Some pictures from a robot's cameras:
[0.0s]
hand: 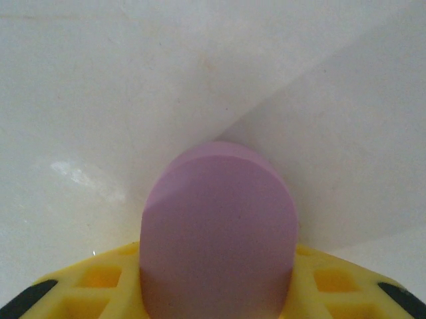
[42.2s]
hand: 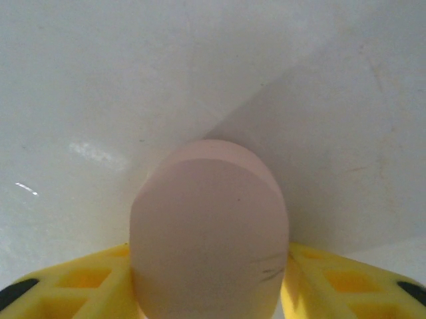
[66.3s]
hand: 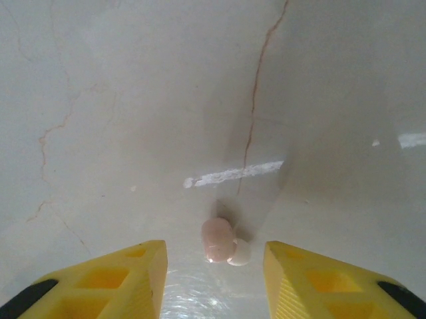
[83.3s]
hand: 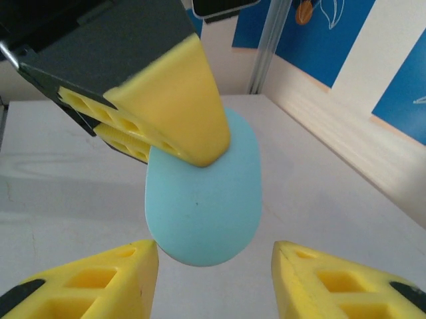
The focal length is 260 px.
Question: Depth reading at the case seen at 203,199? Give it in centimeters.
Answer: The depth is 8.6cm.

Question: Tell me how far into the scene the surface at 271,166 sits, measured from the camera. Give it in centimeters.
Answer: I'd say 56.8cm.

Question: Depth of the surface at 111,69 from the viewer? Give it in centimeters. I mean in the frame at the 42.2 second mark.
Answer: 7.5cm.

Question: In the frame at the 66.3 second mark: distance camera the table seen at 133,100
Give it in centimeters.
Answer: Roughly 10.2cm from the viewpoint.

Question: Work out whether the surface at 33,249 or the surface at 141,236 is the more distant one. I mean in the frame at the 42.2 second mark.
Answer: The surface at 33,249.

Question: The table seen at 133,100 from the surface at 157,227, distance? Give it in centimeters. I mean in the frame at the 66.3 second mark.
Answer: Straight line: 7.0cm.

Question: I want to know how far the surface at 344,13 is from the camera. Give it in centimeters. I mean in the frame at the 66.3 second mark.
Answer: Somewhere near 6.8cm.

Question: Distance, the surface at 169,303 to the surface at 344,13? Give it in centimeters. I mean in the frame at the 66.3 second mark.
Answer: Just about 18.7cm.

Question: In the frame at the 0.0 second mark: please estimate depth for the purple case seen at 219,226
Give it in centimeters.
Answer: Its depth is about 6.5cm.

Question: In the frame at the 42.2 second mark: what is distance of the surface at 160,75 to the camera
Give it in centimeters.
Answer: It's 7.5cm away.

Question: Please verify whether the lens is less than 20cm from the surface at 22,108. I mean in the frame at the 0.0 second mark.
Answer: Yes

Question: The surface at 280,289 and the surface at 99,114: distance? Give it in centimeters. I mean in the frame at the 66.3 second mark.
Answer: Roughly 9.6cm.

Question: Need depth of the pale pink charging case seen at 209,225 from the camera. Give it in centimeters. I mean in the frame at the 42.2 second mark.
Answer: About 6.5cm.

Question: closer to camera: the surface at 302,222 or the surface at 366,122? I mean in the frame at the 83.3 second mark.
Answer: That's the surface at 302,222.

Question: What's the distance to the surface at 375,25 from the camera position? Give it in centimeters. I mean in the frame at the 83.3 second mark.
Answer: Roughly 56.1cm from the viewpoint.

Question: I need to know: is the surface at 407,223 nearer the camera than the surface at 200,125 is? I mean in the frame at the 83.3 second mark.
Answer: No

